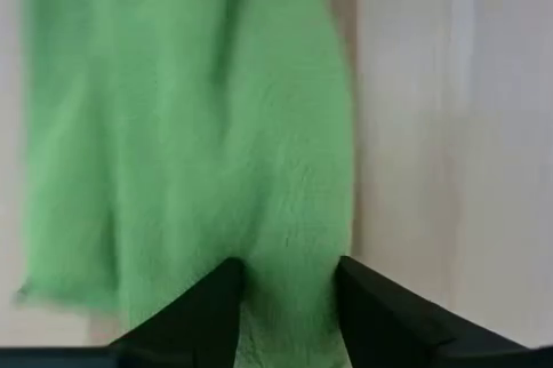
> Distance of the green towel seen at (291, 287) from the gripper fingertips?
0.009 meters
